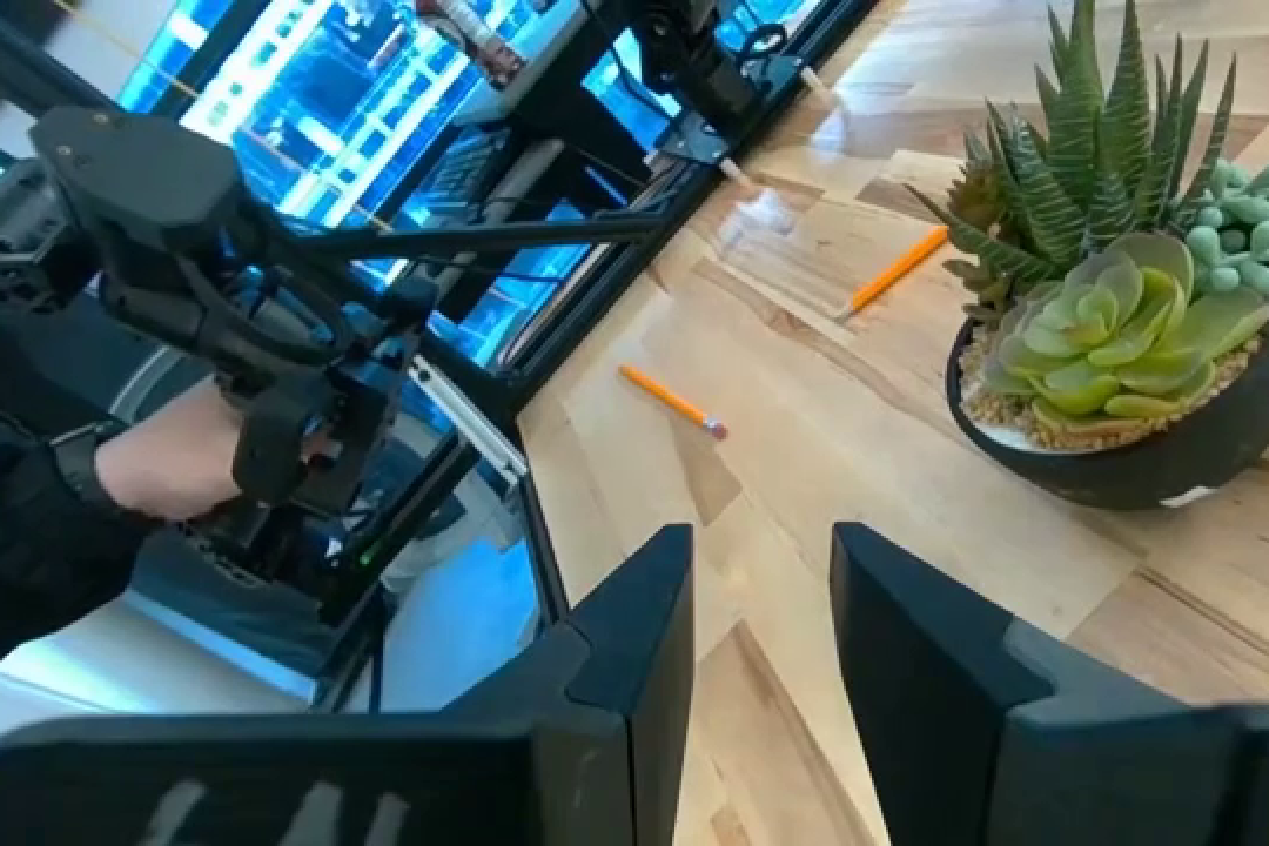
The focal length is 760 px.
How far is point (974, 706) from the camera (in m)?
0.064
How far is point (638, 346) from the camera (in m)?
0.628
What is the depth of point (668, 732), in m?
0.078
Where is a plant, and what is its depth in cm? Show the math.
Position in the image: (1110, 348)
Endpoints: (1060, 431), (1184, 245)
Span in the image = sqrt((1184 - 1060)^2 + (431 - 245)^2) = 224 px
True span ≈ 6.0 cm
Depth = focal length * true span / span in the image = 760 * 6.0 / 224 = 20.4 cm
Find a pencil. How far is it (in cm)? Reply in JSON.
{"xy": [633, 374], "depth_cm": 59.3}
